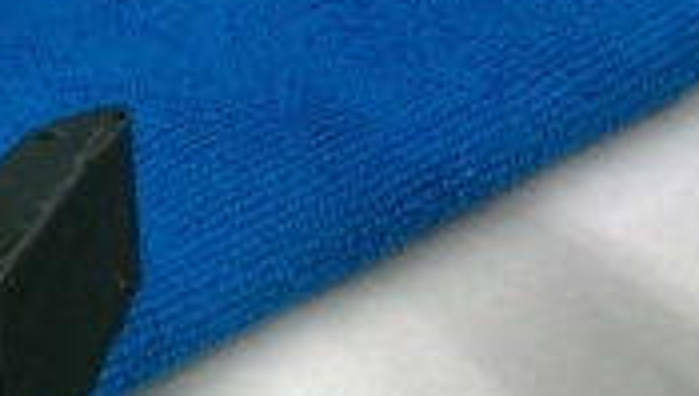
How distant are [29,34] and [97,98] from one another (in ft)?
0.08

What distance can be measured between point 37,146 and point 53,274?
17mm

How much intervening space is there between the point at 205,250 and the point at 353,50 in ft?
0.15

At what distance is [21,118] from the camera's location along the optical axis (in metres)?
0.17

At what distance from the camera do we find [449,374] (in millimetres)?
141

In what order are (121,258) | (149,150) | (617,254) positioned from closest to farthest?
(121,258), (617,254), (149,150)

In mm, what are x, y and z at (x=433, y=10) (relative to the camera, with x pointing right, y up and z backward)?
(16, 36, -164)

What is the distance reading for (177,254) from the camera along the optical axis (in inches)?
5.82

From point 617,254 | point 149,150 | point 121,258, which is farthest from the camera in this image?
point 149,150

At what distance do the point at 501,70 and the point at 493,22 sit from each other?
0.01 metres

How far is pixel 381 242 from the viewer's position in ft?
0.49

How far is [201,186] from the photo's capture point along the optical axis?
0.16 meters

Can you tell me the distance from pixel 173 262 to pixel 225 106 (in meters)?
0.03

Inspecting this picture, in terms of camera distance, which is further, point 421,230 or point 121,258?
point 421,230

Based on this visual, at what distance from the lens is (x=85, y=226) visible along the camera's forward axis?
0.08 meters

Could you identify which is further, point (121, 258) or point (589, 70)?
point (589, 70)

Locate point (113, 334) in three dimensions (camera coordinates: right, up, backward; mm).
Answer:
(-24, -14, -90)

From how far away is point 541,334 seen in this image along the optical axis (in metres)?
0.14

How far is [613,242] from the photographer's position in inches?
5.66

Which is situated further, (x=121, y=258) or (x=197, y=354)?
(x=197, y=354)

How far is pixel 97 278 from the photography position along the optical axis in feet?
0.28

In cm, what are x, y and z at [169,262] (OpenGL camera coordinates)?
(-3.0, -1.0, -14.7)

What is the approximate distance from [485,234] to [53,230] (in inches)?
3.48
